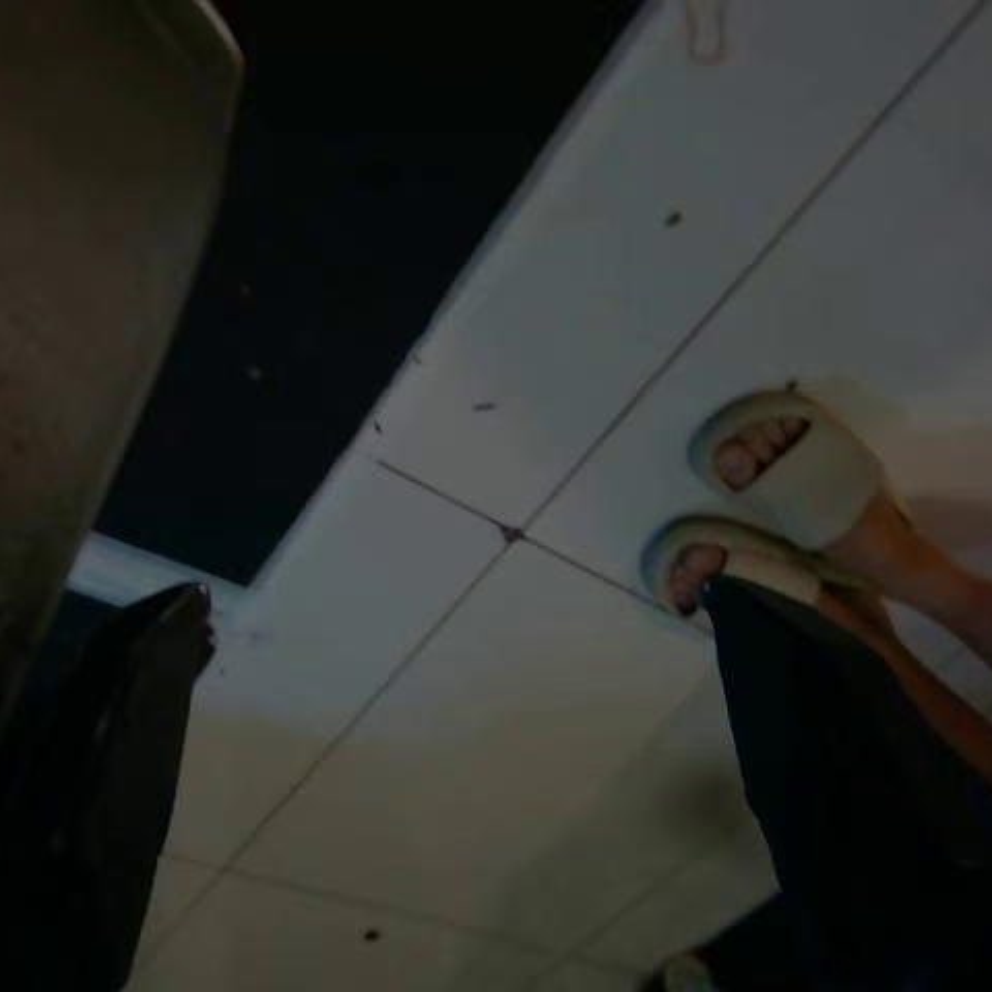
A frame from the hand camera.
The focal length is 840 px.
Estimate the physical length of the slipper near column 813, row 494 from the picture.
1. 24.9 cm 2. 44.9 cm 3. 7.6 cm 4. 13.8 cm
4
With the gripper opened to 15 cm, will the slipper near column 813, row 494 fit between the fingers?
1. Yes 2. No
1
